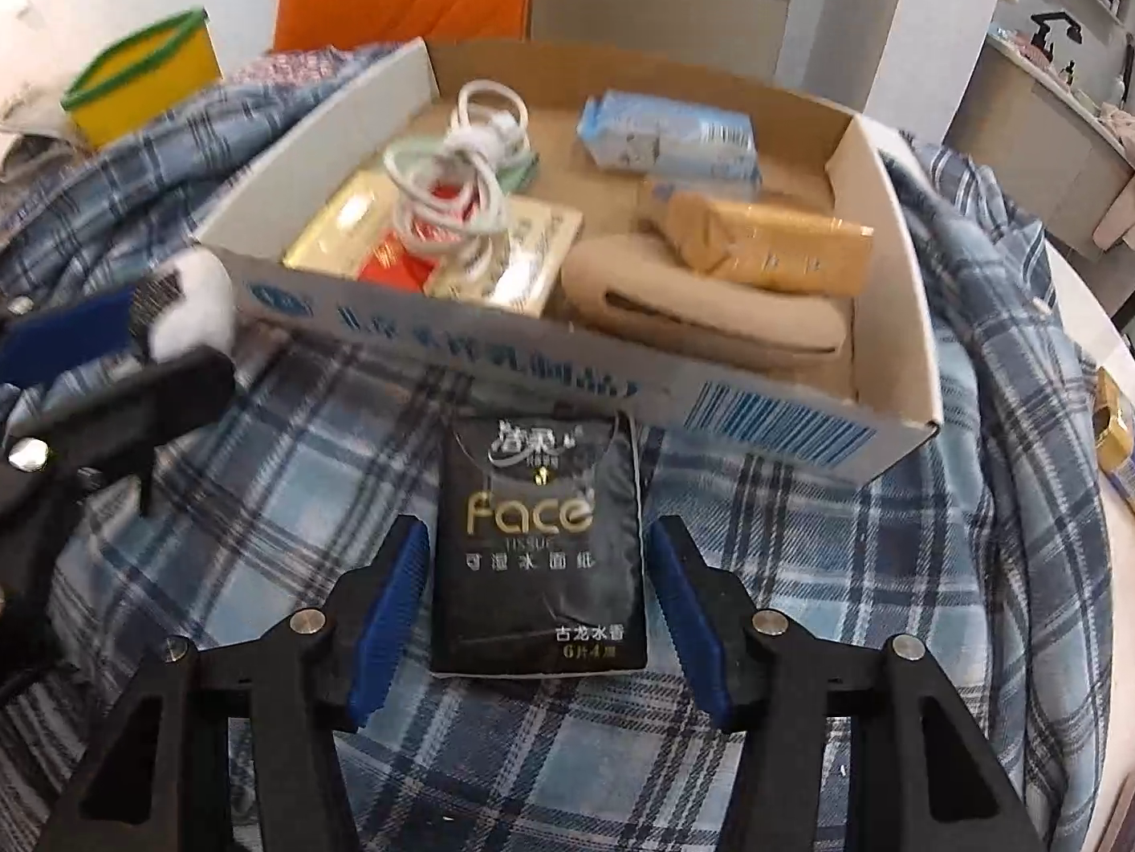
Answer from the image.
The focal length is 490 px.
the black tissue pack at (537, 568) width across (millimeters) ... 46
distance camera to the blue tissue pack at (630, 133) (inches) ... 7
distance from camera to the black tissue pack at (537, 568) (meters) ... 0.10
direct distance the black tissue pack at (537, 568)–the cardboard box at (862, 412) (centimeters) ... 8
